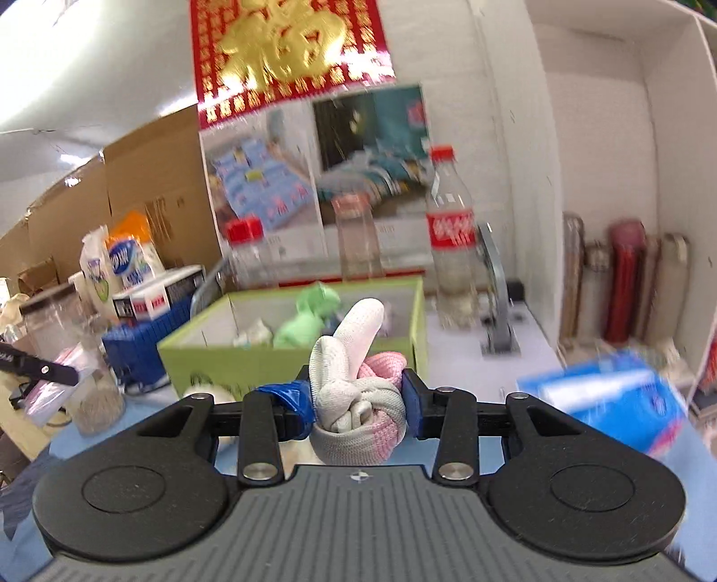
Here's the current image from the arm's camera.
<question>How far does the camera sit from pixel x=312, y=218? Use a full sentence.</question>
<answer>The depth at pixel x=312, y=218 is 54.9 cm.</answer>
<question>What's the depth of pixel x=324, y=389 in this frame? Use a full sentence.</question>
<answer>The z-distance from the camera to pixel x=324, y=389 is 11.1 cm.</answer>
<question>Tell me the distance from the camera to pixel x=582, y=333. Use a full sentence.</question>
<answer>In this image, the depth of pixel x=582, y=333 is roughly 50.9 cm.</answer>
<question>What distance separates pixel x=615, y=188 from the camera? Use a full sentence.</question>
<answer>The range from the camera to pixel x=615, y=188 is 44.2 cm.</answer>
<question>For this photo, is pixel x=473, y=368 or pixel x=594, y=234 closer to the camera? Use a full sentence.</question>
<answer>Between pixel x=473, y=368 and pixel x=594, y=234, the lens is nearest to pixel x=473, y=368.</answer>
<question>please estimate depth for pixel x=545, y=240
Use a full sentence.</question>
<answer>Looking through the camera, pixel x=545, y=240 is about 35.9 cm away.</answer>
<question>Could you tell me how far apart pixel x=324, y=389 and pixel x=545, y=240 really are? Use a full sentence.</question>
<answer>Pixel x=545, y=240 lies at a distance from pixel x=324, y=389 of about 35.7 cm.</answer>
